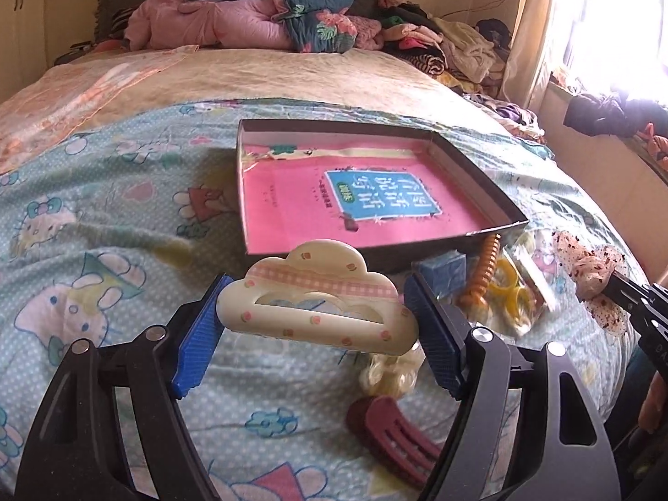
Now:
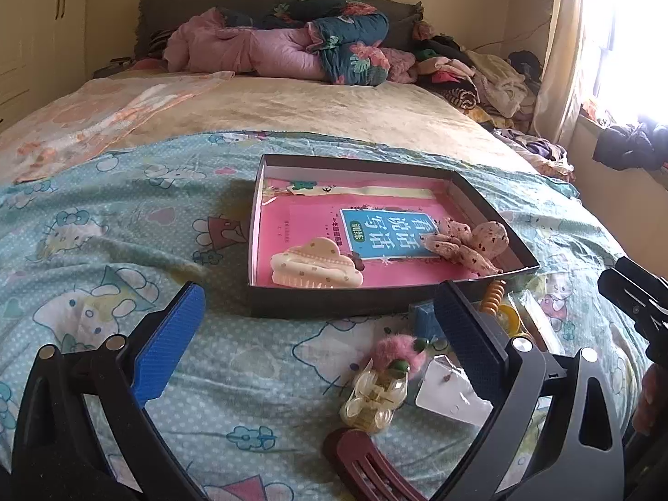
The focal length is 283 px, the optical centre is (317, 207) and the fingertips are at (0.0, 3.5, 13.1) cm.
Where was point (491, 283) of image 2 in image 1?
[487, 238]
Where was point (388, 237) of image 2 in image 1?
[377, 197]
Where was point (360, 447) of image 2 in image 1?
[388, 415]
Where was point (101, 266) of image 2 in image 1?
[79, 254]
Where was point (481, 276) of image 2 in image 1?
[475, 231]
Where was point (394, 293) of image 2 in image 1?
[393, 251]
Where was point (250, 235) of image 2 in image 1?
[238, 202]
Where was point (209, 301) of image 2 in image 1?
[200, 278]
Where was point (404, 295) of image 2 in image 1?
[403, 253]
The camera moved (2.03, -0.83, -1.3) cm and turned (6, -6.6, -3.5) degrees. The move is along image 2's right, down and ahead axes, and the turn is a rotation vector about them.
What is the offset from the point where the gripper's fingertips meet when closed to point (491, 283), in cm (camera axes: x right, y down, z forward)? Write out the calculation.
In image 1: (487, 238)
Lens distortion: too large to triangulate
Estimated depth ≈ 21.9 cm
Right of the camera ≈ 16.2 cm
Down from the camera ≈ 7.1 cm
Offset = (right, down, depth) - fingertips = (16.2, 7.1, 21.9) - (0.0, 3.5, 13.1) = (16.2, 3.6, 8.8) cm
If I closed now, would that point be between the fingertips? no
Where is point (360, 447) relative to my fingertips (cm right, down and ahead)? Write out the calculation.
In image 1: (388, 415)
Lens distortion: noticeable, but triangulation still works here
Without the rotation = (388, 415) rotated by (-6, 6.6, 3.5) degrees = (417, 479)
Disparity in x = 417 - 360 = 57 px
Pixels from centre = 417 - 317 = 100 px
Depth = (focal length * move right - pixels from centre * move ahead) / disparity = (283 * 2.03 - 100 * (-1.3)) / 57 = (574.49 - (-130)) / 57 = 704.49 / 57 = 12.4 cm
Right of the camera ≈ 2.6 cm
Down from the camera ≈ 14.7 cm
Offset = (right, down, depth) - fingertips = (2.6, 14.7, 12.4) - (0.0, 3.5, 13.1) = (2.6, 11.2, -0.7) cm
If I closed now, would that point be between the fingertips? no
